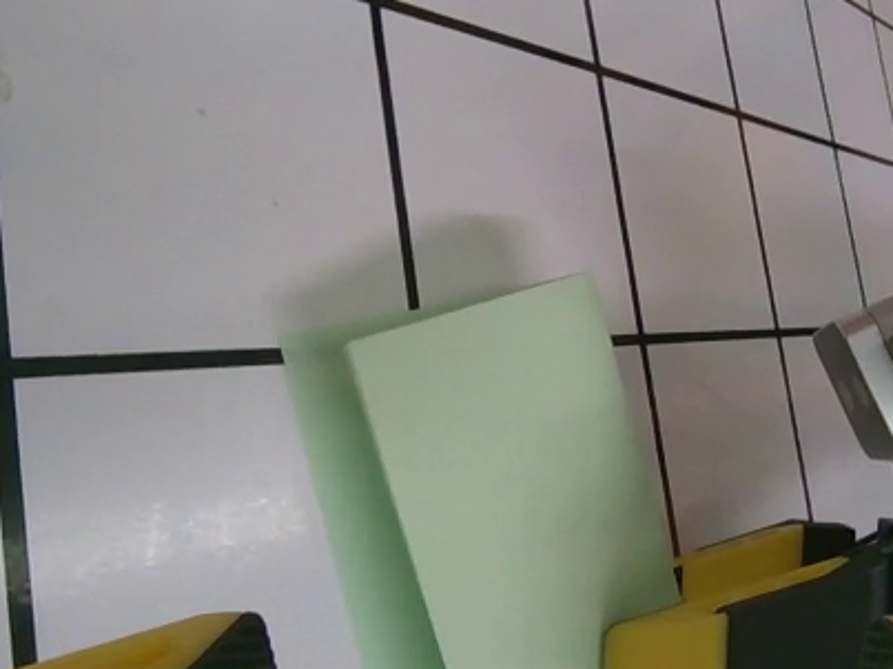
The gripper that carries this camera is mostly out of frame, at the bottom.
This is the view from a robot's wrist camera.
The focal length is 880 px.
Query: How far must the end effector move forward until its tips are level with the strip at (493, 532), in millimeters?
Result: approx. 103 mm
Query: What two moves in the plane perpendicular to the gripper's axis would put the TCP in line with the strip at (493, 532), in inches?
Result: 0.7 in to the left, then 2.6 in down
